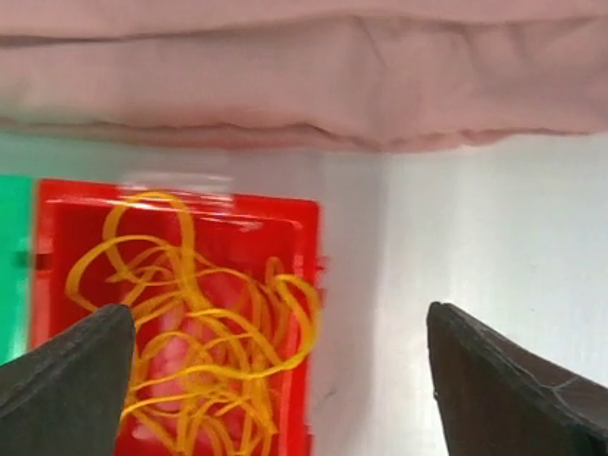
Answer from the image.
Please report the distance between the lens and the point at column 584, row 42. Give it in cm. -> 30.0
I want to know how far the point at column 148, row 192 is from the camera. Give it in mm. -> 251
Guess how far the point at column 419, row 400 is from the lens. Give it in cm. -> 32.7
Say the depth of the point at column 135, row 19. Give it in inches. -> 12.2
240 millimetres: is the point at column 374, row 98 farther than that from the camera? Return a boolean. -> True
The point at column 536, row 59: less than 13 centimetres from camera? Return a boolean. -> False
